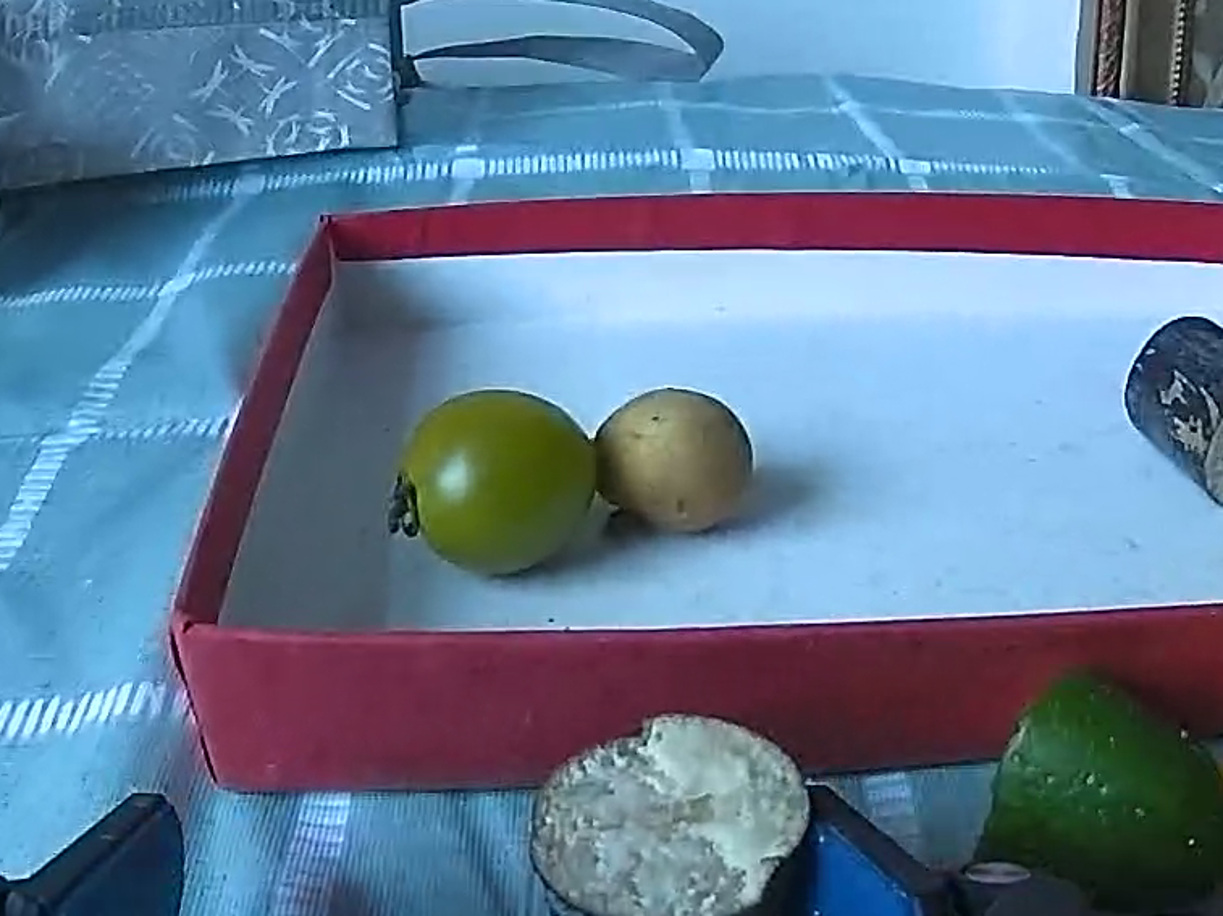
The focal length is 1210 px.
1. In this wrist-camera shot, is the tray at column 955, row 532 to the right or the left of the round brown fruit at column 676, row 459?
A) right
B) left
A)
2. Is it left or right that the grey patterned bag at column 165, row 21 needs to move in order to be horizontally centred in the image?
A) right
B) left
A)
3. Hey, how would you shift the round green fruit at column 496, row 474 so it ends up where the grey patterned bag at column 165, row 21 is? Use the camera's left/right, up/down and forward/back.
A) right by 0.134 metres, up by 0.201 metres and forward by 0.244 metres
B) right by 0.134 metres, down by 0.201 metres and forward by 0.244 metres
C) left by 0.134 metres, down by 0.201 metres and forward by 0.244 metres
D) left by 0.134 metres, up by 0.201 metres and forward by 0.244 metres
D)
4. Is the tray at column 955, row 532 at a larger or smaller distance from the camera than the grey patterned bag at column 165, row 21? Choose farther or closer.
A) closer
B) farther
A)
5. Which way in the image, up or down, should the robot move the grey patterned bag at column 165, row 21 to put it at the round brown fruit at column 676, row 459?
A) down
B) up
A)
